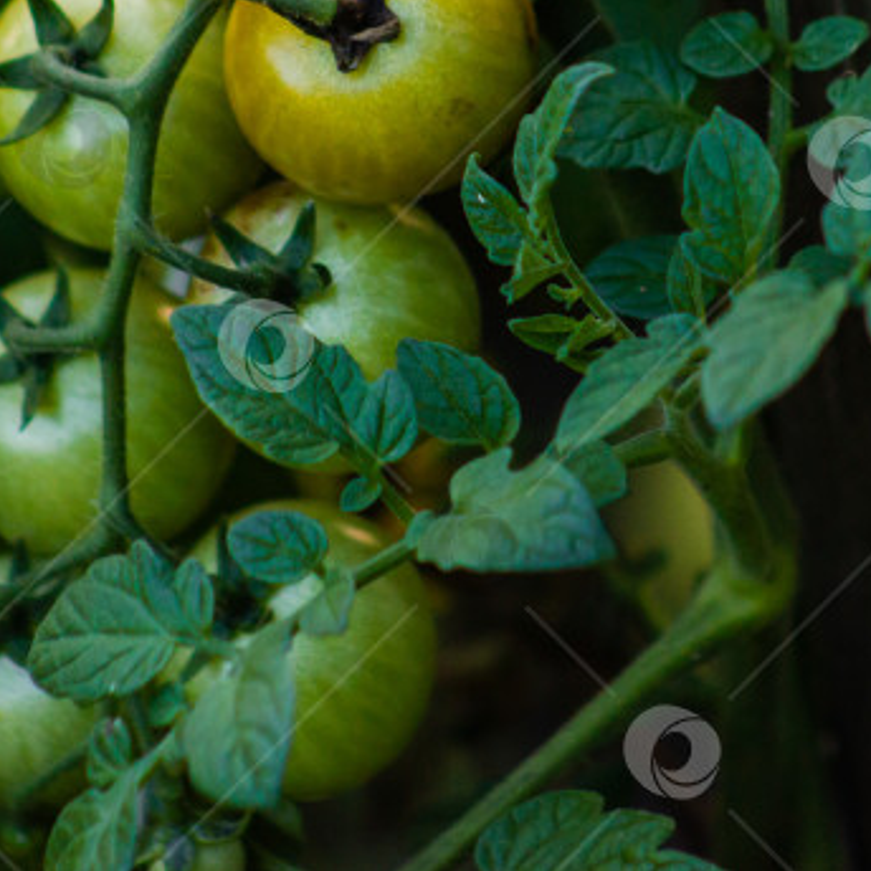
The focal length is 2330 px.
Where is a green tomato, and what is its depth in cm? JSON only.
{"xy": [348, 664], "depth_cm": 39.8}
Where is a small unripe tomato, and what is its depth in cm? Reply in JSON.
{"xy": [393, 77], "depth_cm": 39.4}
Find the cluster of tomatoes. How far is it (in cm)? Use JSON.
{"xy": [203, 181], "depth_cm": 42.9}
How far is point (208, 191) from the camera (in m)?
0.43
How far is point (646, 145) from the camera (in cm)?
39.8
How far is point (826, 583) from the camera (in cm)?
48.6
